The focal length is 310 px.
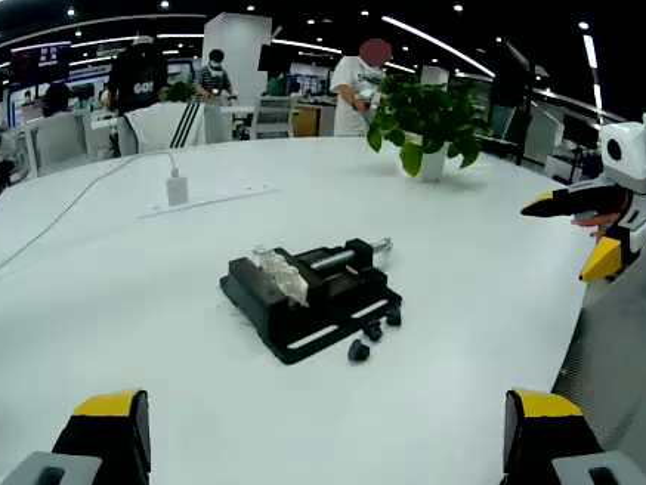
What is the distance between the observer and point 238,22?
168.75 inches

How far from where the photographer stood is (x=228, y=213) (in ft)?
1.658

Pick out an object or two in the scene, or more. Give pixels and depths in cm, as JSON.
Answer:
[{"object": "stoppers", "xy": [373, 334], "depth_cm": 26.7}, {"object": "vise", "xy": [311, 289], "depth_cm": 26.4}]

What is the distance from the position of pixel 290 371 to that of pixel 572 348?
326mm

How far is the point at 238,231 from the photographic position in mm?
449

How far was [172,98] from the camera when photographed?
2725 mm

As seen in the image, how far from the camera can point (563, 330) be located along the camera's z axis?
11.52 inches

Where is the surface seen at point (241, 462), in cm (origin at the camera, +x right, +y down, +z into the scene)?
(-5.1, 13.7, 15.6)

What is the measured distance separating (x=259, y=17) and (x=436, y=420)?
6.014 m

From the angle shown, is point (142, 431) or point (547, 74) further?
point (547, 74)

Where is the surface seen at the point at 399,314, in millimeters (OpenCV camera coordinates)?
(75, 69, 293)

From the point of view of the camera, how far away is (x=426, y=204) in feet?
2.101

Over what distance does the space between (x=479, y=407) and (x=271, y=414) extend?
164 millimetres

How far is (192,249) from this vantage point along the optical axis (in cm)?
39.2

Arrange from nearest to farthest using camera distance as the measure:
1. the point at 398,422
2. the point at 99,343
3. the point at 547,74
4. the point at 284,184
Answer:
the point at 398,422 < the point at 99,343 < the point at 284,184 < the point at 547,74

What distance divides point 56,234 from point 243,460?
491mm

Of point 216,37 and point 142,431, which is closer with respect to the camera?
point 142,431

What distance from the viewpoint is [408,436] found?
183 millimetres
